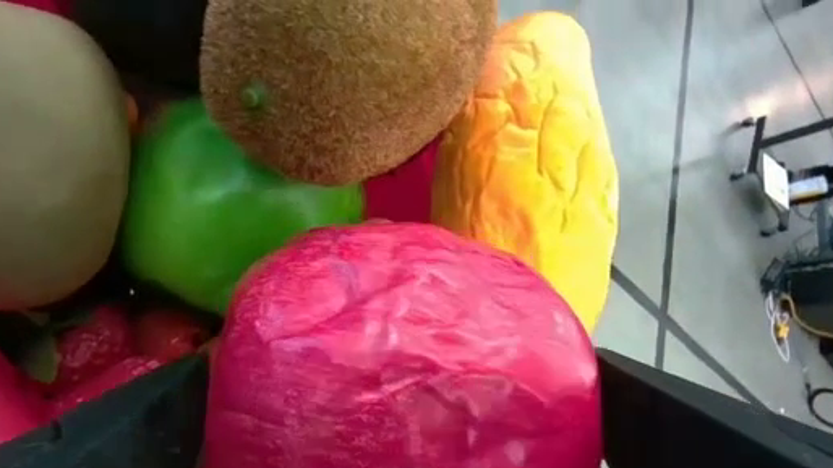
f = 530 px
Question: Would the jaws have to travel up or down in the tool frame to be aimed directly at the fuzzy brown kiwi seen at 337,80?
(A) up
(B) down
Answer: (A) up

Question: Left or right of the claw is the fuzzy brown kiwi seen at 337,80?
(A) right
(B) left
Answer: (B) left

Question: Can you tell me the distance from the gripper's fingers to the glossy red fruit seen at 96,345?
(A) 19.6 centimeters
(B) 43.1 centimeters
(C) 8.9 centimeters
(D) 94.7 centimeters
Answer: (C) 8.9 centimeters

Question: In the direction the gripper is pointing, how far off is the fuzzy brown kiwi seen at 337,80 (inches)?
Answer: 0.5 inches

